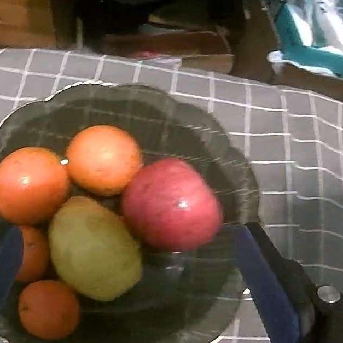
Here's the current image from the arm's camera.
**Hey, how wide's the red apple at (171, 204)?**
~63 millimeters

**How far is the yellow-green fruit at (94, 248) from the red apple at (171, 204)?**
~60 millimeters

